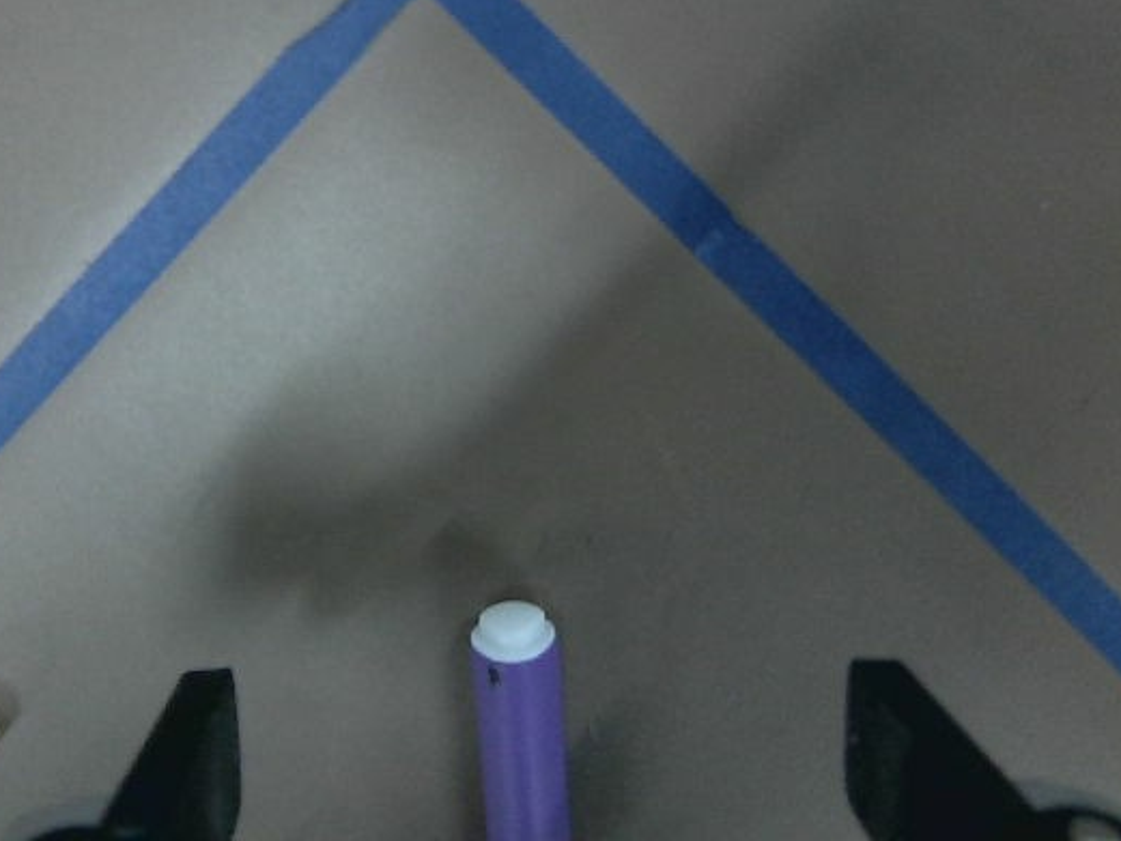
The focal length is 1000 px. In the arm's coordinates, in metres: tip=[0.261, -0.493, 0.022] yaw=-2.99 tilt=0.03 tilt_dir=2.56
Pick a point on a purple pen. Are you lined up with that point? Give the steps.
Purple pen: at (519, 721)
Going straight down, the gripper lands at: (527, 643)
Error right in the picture: about -0.001 m
Error up in the picture: about -0.014 m
Picture right, in the arm's axes = (cos(yaw), sin(yaw)) = (cos(-2.99), sin(-2.99)) = (-0.989, -0.151)
Picture up, in the arm's axes = (-sin(yaw), cos(yaw)) = (0.151, -0.989)
Move = error right * picture right + error up * picture up = -0.001 * (-0.989, -0.151) + (-0.014) * (0.151, -0.989) = (-0.001, 0.014) m
New position = tip + move = (0.261, -0.493) + (-0.001, 0.014) = (0.260, -0.479) m
Distance to move = sqrt((-0.001)^2 + 0.014^2) = 0.014 m
Lined up (within 0.02 m)? 0.014 < 0.02, so yes
